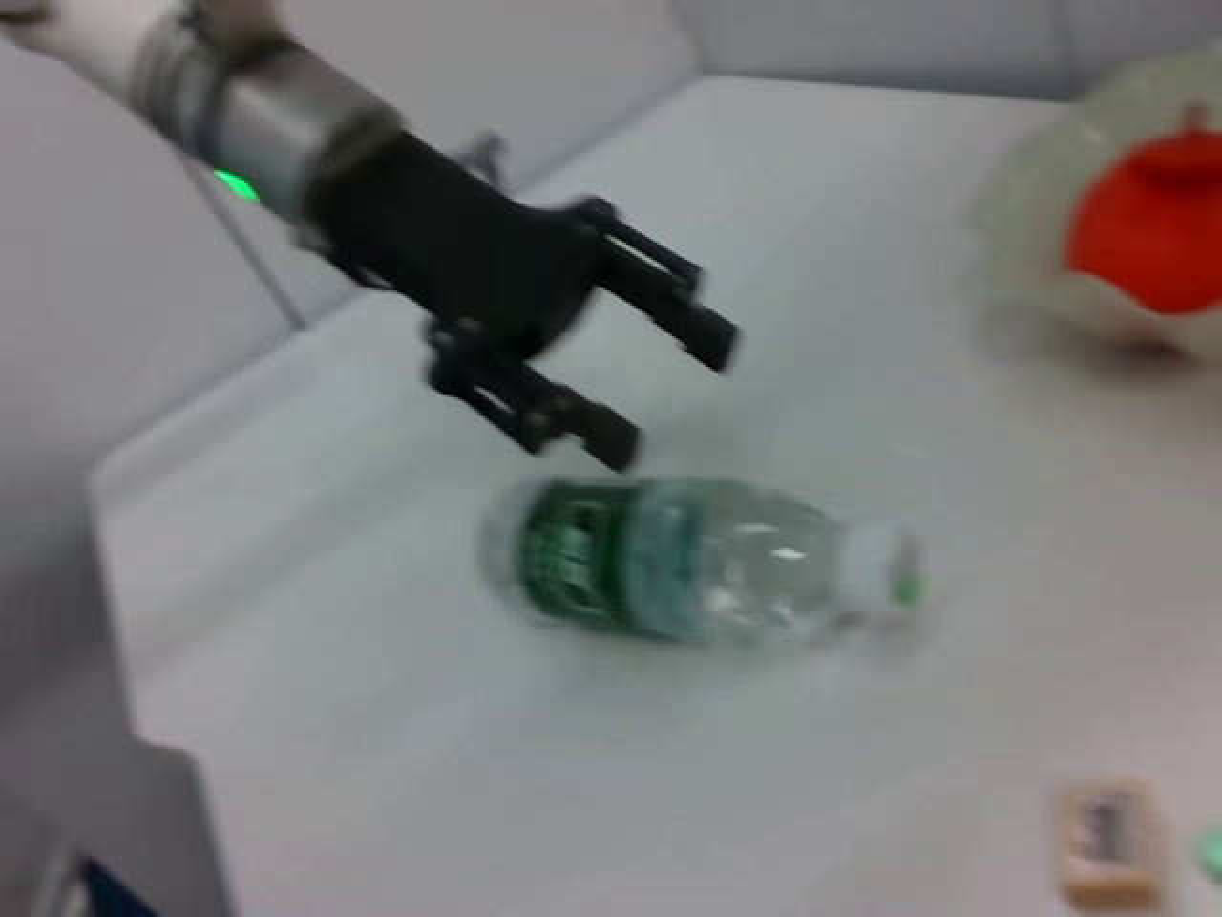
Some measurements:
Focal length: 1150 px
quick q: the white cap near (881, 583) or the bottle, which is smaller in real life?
The white cap.

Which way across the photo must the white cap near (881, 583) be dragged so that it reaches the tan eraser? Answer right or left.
Right.

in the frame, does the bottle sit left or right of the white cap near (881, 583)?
Left.

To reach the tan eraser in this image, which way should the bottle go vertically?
Down.

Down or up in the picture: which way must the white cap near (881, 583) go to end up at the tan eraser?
Down.

